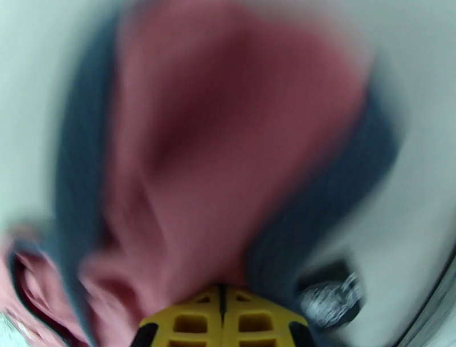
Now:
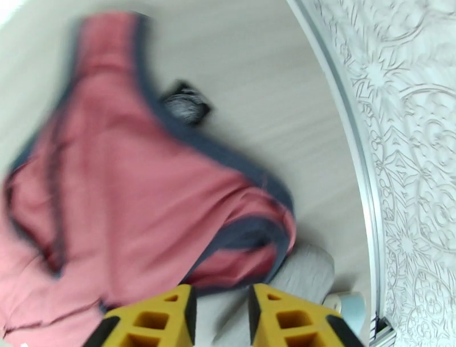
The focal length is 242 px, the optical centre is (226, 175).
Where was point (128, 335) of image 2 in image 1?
on the gripper
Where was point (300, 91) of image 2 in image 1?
out of view
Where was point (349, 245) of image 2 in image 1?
out of view
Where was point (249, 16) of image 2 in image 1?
out of view
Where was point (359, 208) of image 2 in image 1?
out of view
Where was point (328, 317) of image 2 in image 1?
on the gripper
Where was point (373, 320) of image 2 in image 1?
out of view
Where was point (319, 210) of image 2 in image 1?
out of view
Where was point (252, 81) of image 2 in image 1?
out of view
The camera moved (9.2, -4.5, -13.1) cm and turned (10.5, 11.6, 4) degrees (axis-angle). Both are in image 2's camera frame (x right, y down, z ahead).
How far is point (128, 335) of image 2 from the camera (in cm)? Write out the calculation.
Same point in image 1: it moves with the camera, so can't triangulate
Depth: about 5.3 cm
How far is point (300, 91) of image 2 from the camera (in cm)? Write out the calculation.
Same point in image 1: out of view, so can't triangulate
Depth: about 19.3 cm
